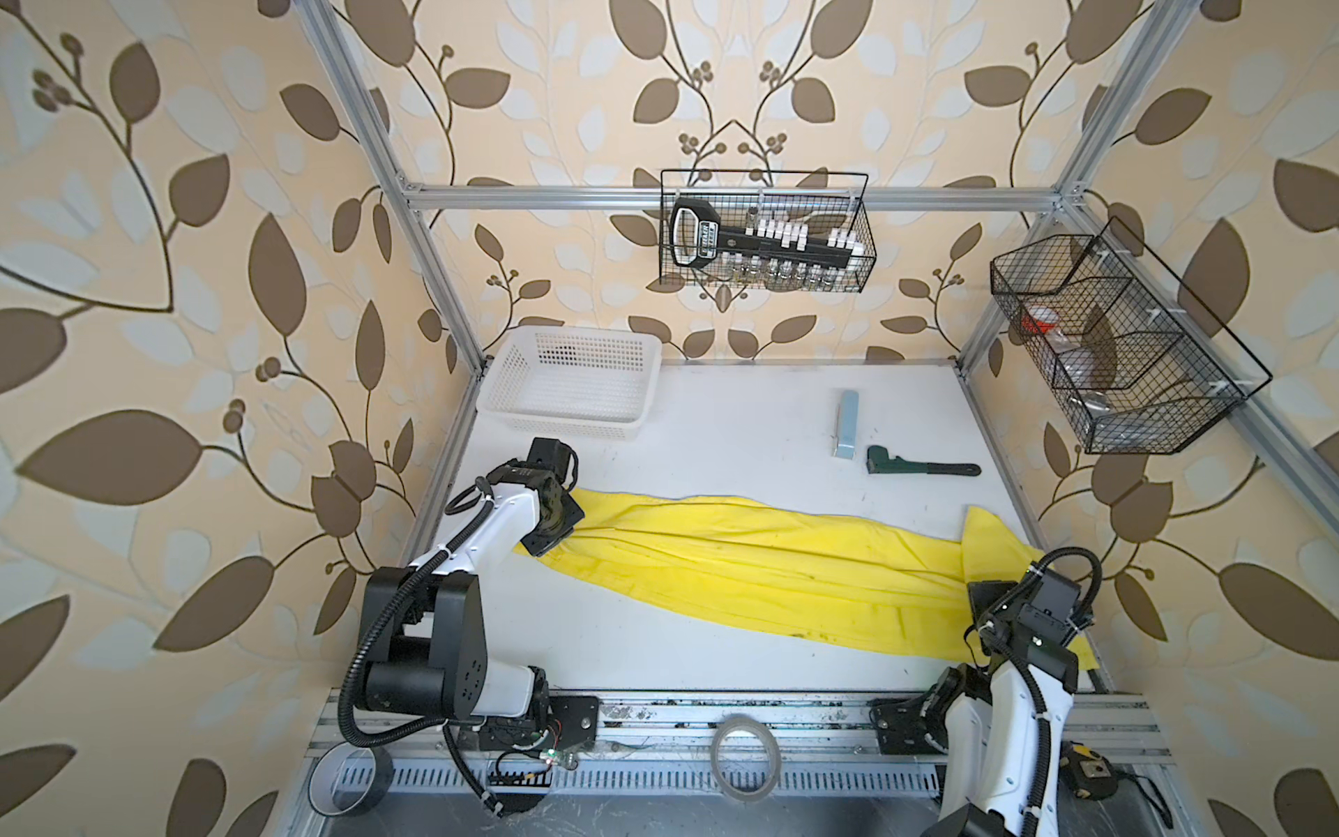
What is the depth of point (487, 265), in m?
1.062
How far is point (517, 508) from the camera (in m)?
0.587
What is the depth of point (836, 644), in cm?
83.0
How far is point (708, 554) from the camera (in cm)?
87.1
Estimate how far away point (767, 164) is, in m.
0.904
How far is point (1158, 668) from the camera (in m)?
0.764
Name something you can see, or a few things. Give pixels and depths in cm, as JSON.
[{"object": "red white cup", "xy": [1040, 320], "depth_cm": 82.6}, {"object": "black socket set holder", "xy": [698, 234], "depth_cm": 86.2}, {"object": "white plastic basket", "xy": [547, 381], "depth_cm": 118.1}, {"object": "back black wire basket", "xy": [803, 229], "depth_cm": 83.1}, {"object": "clear tape roll", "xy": [740, 722], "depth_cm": 78.4}, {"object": "green pipe wrench", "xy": [877, 460], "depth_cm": 103.3}]
